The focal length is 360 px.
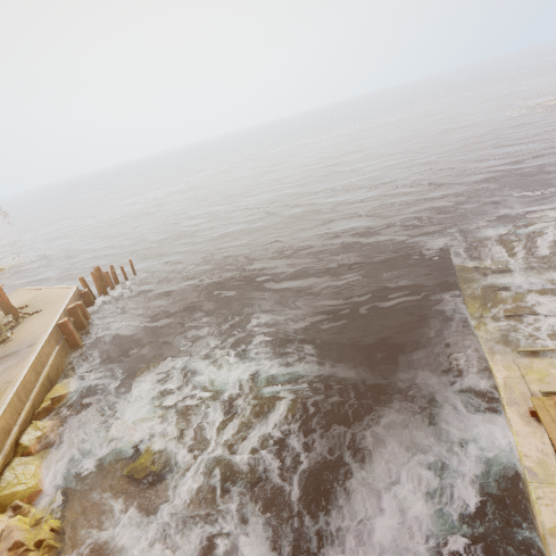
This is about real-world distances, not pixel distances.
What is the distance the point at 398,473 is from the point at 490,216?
53.7ft

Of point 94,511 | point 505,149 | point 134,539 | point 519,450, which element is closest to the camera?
point 519,450

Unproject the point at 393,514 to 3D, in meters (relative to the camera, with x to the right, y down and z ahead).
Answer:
(2.32, 4.67, 7.59)

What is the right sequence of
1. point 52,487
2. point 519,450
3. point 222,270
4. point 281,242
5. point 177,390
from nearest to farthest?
point 519,450
point 52,487
point 177,390
point 222,270
point 281,242

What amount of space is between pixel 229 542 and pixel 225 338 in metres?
8.65

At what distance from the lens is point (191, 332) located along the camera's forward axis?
56.8 feet

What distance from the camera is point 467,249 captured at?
16842 mm

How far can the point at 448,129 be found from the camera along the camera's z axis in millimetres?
50171

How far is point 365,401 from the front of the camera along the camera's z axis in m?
10.5

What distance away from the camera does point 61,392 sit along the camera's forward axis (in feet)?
44.9

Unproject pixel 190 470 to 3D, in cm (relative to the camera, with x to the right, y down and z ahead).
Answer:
(-218, 478, 968)

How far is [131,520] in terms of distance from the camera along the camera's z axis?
8.79m

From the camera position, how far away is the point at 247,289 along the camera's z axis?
1990cm

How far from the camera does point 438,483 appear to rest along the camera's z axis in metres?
7.85

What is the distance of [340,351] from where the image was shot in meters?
12.9

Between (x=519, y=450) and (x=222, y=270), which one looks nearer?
(x=519, y=450)

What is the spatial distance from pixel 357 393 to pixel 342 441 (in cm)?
169

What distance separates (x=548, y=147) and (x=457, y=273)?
931 inches

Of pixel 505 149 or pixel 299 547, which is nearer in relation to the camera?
pixel 299 547

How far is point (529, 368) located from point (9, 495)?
13.0 metres

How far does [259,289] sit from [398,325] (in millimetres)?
8214

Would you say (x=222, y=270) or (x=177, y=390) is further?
(x=222, y=270)

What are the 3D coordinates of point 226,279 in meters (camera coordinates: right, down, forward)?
(-3.05, -0.01, 22.05)
